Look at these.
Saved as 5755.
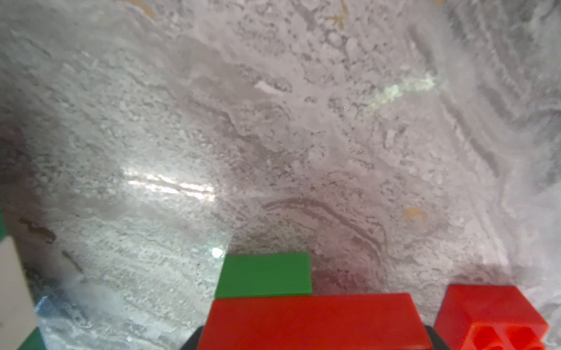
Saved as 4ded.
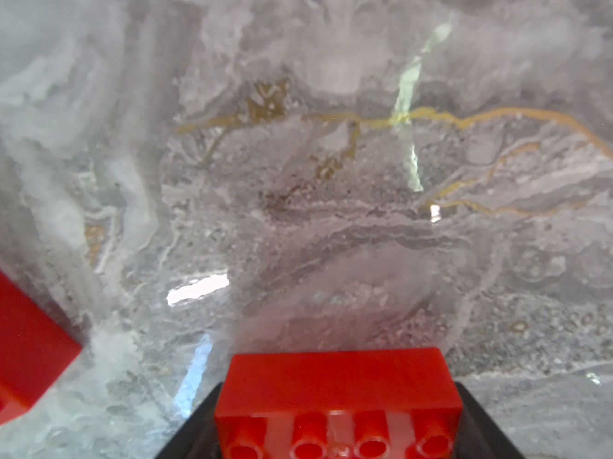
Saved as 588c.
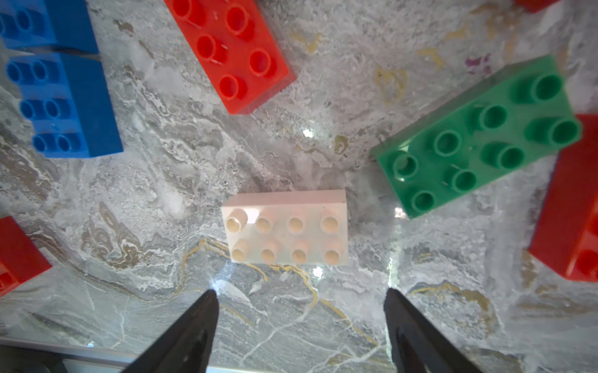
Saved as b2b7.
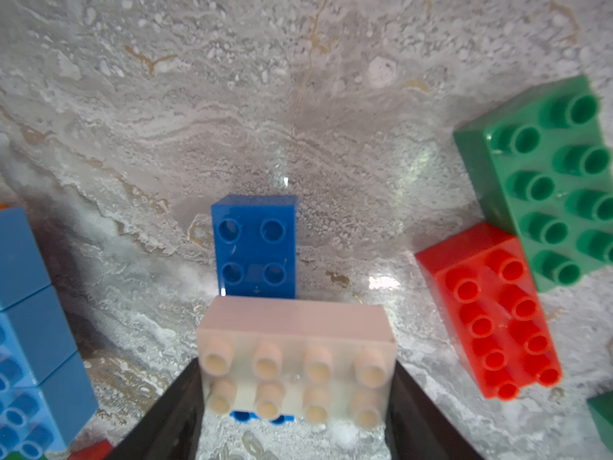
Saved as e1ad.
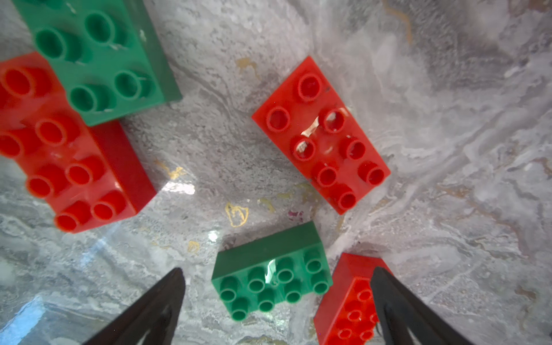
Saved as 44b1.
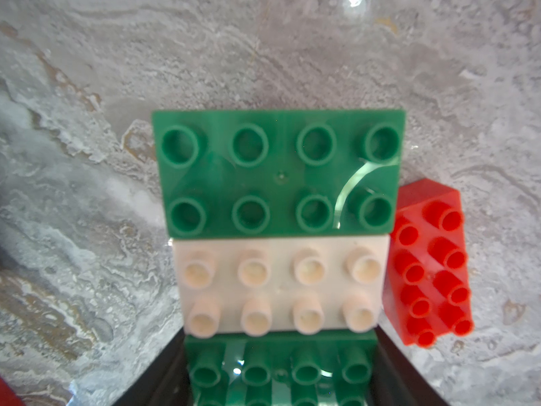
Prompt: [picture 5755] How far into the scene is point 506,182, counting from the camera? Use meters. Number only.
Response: 0.099

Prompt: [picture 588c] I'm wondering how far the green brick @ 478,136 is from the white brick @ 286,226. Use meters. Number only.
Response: 0.086

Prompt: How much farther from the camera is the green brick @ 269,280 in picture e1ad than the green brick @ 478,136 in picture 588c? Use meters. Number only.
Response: 0.030

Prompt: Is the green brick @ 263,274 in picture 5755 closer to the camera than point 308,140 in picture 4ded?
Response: No.

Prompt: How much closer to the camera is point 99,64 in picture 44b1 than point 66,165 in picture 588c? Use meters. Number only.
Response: 0.055

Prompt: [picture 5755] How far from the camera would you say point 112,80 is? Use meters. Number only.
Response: 0.090

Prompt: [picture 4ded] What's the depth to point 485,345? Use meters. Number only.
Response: 0.092

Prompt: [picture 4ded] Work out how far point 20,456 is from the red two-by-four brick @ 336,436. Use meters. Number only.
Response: 0.119

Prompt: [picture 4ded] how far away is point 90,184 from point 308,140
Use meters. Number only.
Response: 0.052

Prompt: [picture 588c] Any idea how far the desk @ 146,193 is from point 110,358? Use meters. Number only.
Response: 0.175

